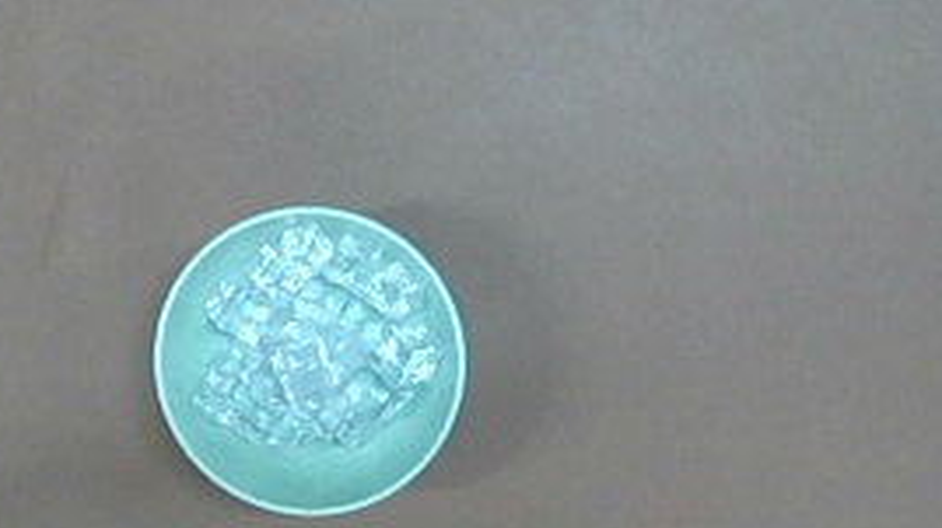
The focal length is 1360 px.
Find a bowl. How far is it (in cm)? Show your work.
Location: (285, 480)
Opposite edges: (155, 361), (463, 361)
Size in pixels = 463 - 155 = 308 px
True size ≈ 13.5 cm
Distance = focal length × true size / size in pixels = 1360 × 13.5 / 308 = 59.6 cm
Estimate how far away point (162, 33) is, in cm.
61.7
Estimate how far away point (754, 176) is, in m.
0.619
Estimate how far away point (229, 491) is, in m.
0.592
